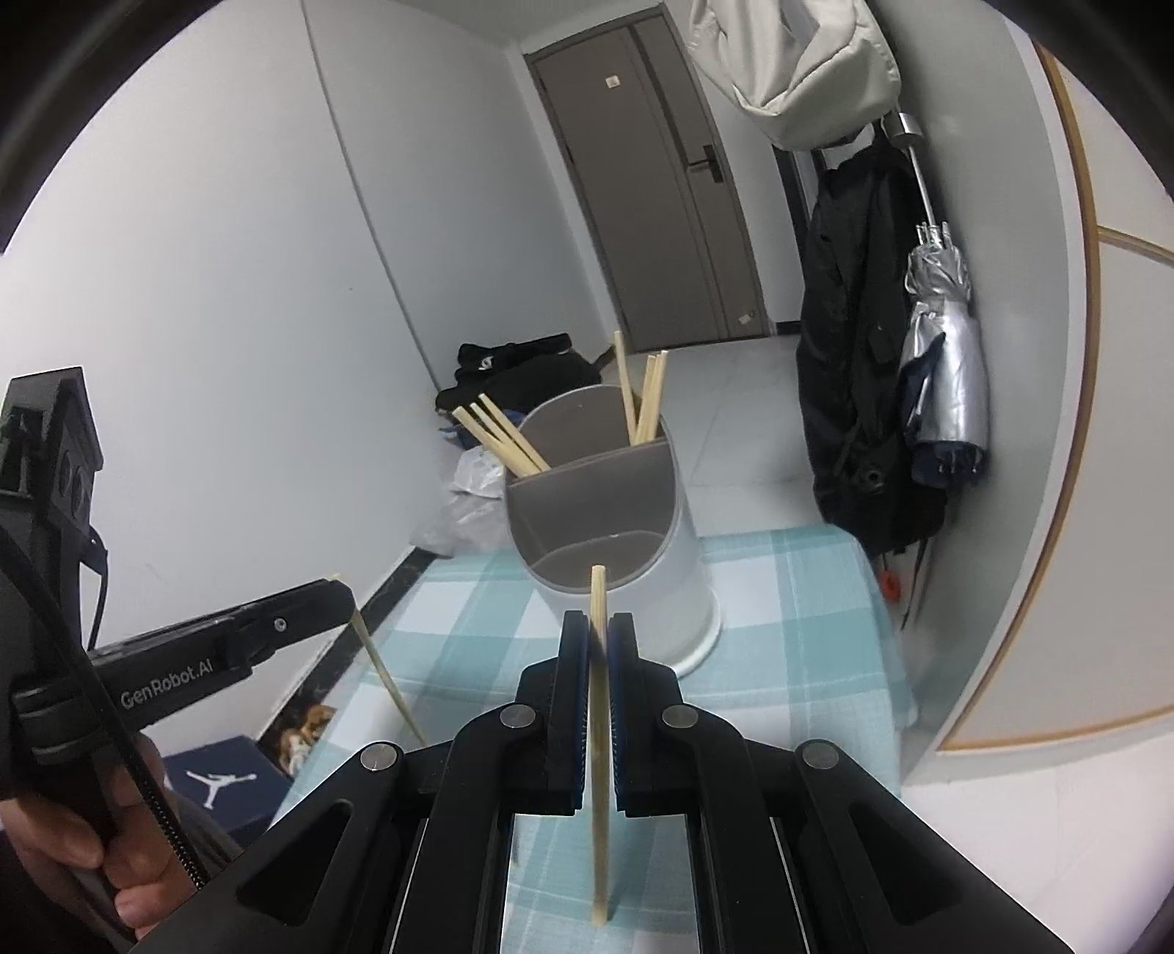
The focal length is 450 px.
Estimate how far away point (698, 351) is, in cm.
229.3
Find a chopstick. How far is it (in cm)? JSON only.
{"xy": [601, 836], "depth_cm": 10.8}
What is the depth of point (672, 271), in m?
2.199
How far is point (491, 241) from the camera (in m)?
1.597
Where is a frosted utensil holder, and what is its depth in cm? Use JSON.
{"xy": [609, 501], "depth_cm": 28.0}
